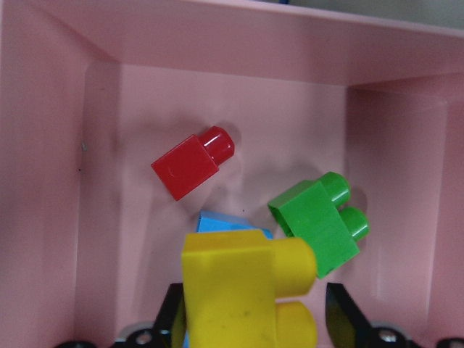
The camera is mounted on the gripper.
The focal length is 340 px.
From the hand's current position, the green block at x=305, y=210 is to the right.
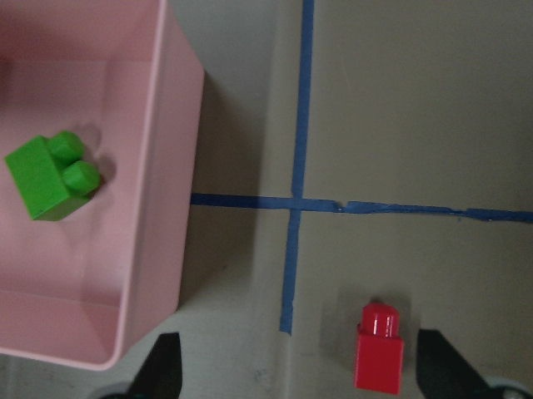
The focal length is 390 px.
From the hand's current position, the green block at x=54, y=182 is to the left.
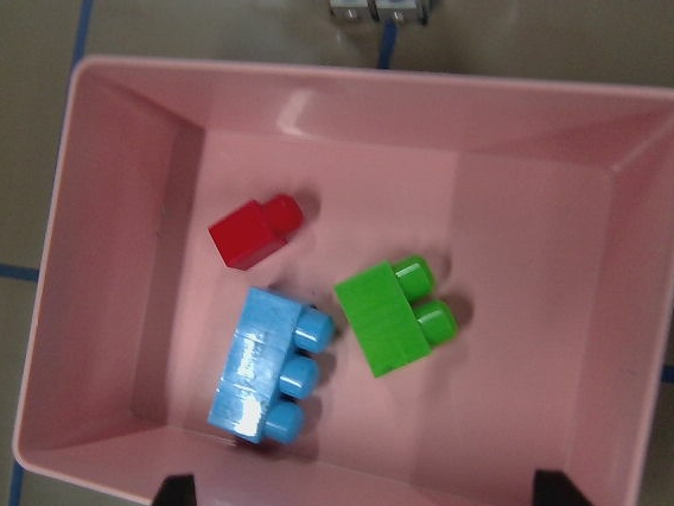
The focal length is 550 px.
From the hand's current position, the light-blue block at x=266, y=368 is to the left.
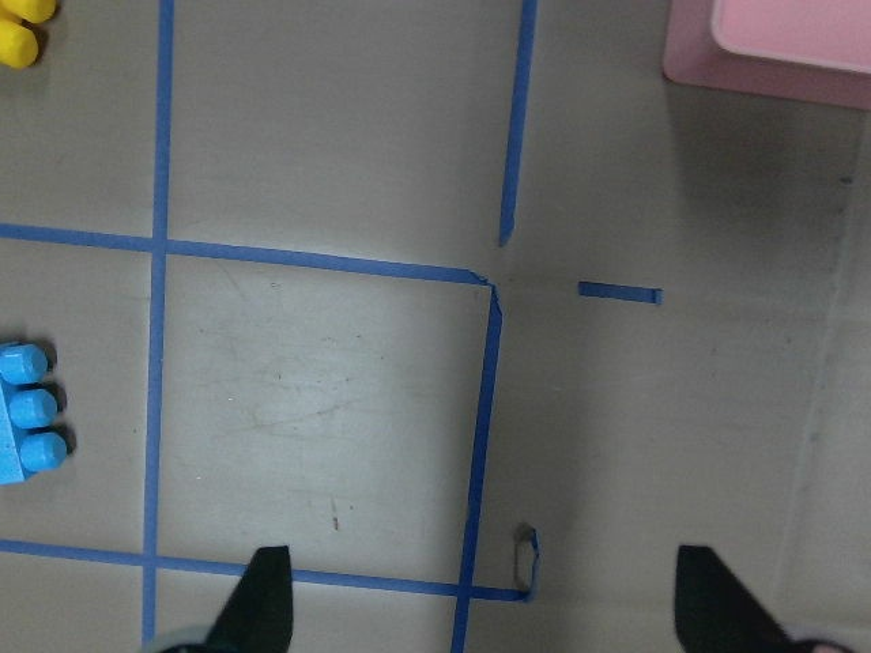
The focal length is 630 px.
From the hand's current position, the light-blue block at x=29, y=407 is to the left.
